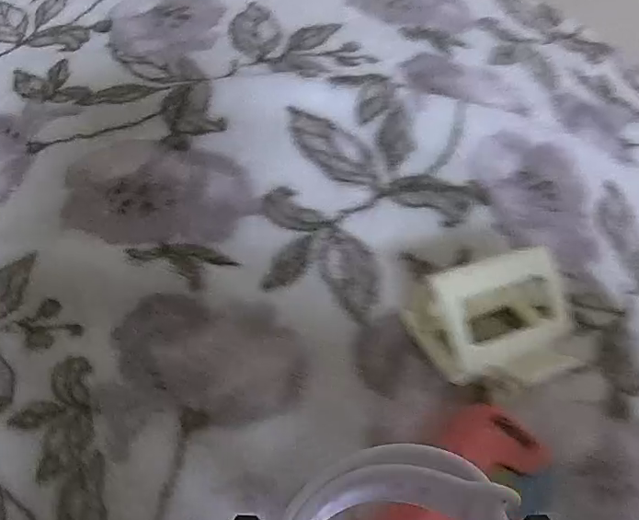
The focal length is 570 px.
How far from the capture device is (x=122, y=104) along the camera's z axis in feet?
0.791

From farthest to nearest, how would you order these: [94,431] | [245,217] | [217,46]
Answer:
[217,46], [245,217], [94,431]

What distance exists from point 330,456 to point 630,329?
14.4 centimetres

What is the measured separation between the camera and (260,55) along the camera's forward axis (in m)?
0.269

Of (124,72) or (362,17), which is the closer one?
(124,72)

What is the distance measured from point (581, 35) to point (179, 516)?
36.7cm

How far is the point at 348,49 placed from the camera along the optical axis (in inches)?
11.04

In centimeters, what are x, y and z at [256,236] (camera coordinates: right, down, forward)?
(-2.4, -0.9, 21.3)

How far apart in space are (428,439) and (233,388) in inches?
2.69

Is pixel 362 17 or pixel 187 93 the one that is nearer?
pixel 187 93

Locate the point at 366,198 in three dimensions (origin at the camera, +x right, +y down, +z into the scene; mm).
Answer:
(19, -25, 230)

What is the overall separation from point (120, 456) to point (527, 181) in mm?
207

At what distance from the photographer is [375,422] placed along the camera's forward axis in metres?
0.183

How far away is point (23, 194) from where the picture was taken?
210mm

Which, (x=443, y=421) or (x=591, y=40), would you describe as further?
(x=591, y=40)

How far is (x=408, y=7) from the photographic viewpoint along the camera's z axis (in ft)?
1.020

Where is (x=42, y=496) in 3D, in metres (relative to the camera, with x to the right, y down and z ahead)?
(-0.091, 0.069, 0.154)

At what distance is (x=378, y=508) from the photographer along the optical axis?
167 millimetres

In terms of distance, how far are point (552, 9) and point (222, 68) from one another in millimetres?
235

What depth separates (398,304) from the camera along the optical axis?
207mm

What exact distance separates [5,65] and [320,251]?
196 mm

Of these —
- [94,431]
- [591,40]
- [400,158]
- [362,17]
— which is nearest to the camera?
[94,431]

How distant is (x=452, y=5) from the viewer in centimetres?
32.2
